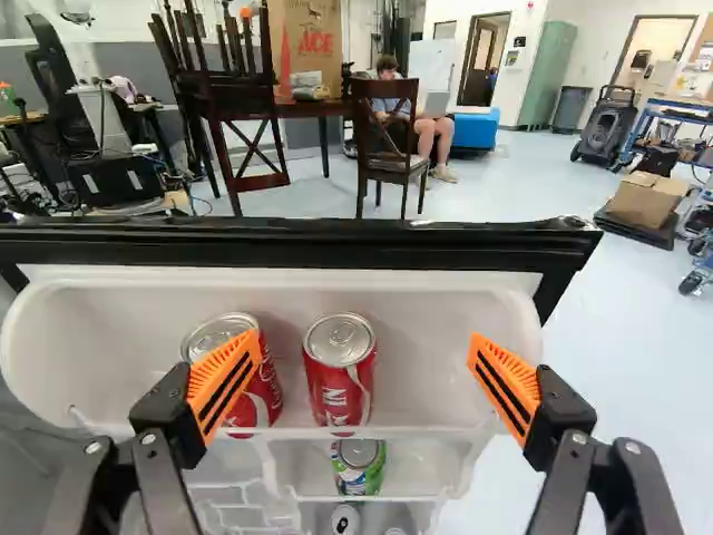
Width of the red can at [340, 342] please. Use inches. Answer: About 1.9 in, judging by the image.
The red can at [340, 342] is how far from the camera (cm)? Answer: It's roughly 19.4 cm from the lens.
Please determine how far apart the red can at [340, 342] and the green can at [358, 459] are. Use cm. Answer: I'd say 18.3 cm.
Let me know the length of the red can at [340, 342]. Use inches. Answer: Probably 3.5 in.
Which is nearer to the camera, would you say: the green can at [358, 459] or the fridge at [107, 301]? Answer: The fridge sits closer.
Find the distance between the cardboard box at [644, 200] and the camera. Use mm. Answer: Its depth is about 1887 mm.
